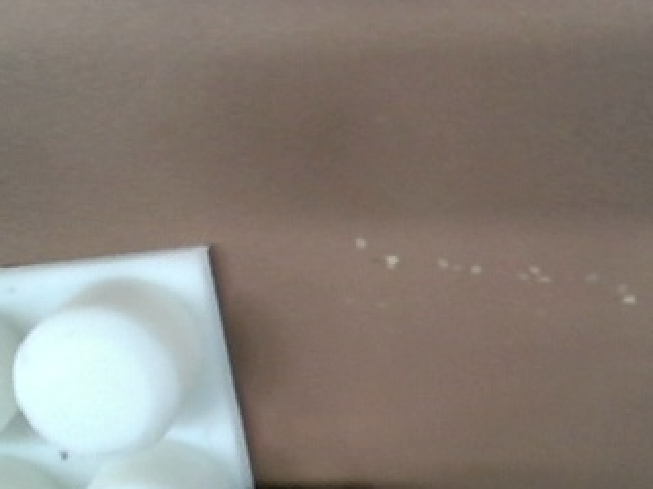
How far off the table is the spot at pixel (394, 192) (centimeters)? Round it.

It's 0 centimetres up.

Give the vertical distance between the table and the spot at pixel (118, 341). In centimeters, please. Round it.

Its height is 2 centimetres.

